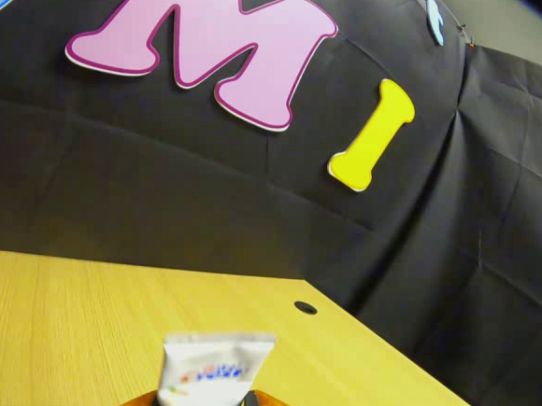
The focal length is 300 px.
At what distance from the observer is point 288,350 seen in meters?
0.390

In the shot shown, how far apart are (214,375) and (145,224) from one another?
37.4 centimetres

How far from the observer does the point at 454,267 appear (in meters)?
0.810

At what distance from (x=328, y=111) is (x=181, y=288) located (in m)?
0.433

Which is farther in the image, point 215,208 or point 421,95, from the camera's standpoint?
point 421,95

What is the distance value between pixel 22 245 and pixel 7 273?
0.068m

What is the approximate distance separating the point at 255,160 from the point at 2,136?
1.241 ft

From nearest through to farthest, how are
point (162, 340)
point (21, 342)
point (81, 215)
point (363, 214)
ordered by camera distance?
point (21, 342) < point (162, 340) < point (81, 215) < point (363, 214)

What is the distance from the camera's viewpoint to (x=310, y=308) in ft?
1.909

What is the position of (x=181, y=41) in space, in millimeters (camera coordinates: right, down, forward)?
(-97, -247, 328)

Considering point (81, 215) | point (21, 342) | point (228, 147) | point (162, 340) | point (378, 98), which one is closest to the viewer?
point (21, 342)

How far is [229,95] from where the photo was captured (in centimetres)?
40.8

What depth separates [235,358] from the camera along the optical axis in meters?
0.108

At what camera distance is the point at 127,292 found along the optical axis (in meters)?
0.367

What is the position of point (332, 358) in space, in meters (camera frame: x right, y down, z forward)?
(0.110, 0.271, 0.411)

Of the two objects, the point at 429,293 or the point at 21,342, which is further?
the point at 429,293

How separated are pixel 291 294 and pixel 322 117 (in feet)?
1.348

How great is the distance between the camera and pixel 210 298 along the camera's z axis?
457 millimetres

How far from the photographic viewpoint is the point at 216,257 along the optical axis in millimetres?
537

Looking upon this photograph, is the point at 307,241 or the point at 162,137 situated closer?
the point at 162,137

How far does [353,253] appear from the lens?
0.770 meters

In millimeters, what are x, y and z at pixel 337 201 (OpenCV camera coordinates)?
(145, -9, 642)

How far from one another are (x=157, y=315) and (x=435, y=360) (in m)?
0.863
